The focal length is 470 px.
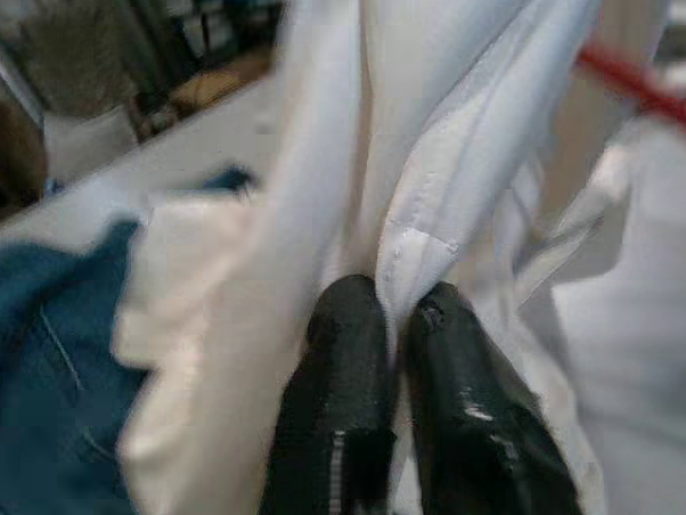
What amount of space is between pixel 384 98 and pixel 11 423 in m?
0.233

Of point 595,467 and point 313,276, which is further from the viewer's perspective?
point 595,467

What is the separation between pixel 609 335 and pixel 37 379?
27.4 cm

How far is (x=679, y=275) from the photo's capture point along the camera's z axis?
22.6 cm

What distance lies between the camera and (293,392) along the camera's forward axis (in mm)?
66

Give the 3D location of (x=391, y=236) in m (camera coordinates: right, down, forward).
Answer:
(0.009, -0.004, 0.083)

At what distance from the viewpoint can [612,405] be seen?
7.45 inches

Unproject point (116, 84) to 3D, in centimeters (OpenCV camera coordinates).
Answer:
(-56.3, -42.9, 115.7)

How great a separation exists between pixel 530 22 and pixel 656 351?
17.9 cm

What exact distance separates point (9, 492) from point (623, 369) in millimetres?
274

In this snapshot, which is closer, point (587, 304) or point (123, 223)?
point (587, 304)

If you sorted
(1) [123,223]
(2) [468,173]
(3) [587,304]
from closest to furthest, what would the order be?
1. (2) [468,173]
2. (3) [587,304]
3. (1) [123,223]

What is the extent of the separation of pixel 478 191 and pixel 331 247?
0.103ft

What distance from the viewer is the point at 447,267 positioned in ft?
0.269

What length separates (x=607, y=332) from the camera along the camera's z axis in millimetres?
214

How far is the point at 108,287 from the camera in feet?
0.867

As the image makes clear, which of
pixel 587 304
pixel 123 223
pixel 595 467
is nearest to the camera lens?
pixel 595 467

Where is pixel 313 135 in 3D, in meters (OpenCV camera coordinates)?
(-0.006, -0.024, 0.091)

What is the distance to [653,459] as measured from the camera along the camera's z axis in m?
0.170

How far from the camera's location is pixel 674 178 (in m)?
0.276

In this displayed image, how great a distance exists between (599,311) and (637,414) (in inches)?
2.18

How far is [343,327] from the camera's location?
2.83 inches
